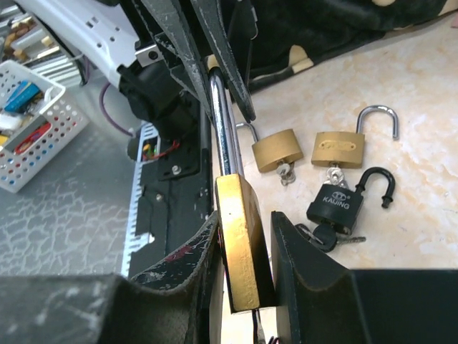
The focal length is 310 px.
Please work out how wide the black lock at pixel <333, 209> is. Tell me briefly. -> The black lock at pixel <333, 209>: about 52 millimeters.
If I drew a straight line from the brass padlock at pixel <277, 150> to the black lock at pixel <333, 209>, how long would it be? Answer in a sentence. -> I get 126 millimeters.
